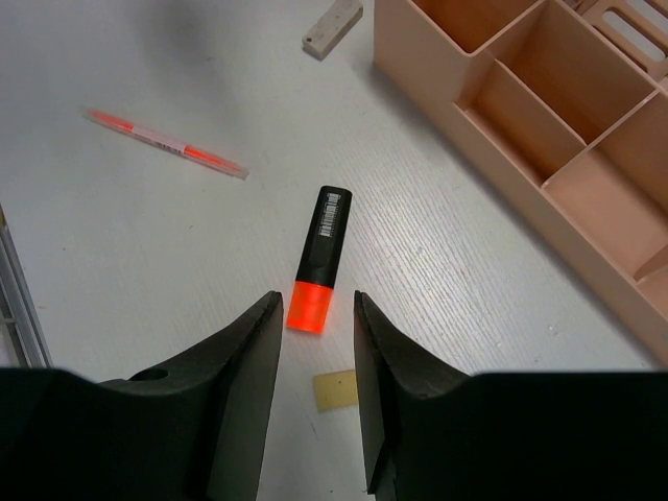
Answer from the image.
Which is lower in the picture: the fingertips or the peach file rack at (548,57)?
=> the fingertips
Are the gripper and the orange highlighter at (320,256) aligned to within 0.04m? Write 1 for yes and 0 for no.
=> 0
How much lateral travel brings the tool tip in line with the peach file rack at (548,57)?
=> 0.141m to the right
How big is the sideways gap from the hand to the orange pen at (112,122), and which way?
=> 0.175m to the left
